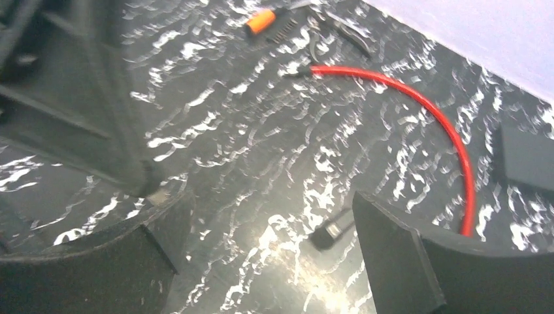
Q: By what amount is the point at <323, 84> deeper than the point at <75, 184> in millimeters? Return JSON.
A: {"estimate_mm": 110}
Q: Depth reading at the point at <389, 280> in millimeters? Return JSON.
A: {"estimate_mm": 99}
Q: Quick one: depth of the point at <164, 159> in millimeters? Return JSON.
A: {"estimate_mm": 417}
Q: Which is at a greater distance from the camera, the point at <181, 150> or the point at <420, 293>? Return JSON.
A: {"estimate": "point at <181, 150>"}
